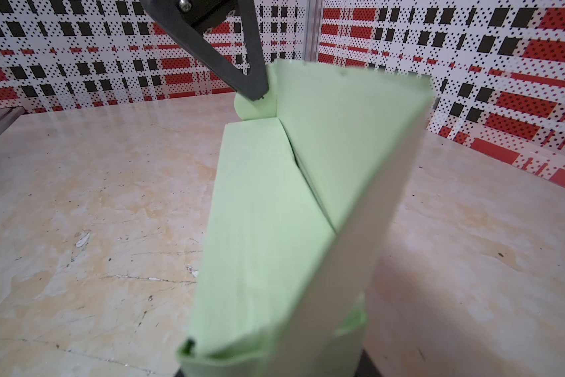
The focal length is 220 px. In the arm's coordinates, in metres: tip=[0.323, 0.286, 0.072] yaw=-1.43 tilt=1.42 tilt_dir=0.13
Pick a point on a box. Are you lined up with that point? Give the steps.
Box: pixel (259, 225)
Where the gripper would land if lowered straight down: (270, 322)
Gap right in the picture ≈ -0.006 m
Gap up in the picture ≈ 0.004 m
Picture right, in the arm's axes = (cos(yaw), sin(yaw)) = (cos(-1.43), sin(-1.43)) = (0.140, -0.990)
Picture up, in the arm's axes = (-sin(yaw), cos(yaw)) = (0.990, 0.140)
Move = gap right · picture right + gap up · picture up = -0.006 · (0.140, -0.990) + 0.004 · (0.990, 0.140) = (0.003, 0.006) m
Goal = tip + move = (0.323, 0.286) + (0.003, 0.006) = (0.326, 0.292) m
Length of the move = √(0.003² + 0.006²) = 0.007 m
Lined up (within 0.02 m)? 0.007 < 0.02, so yes
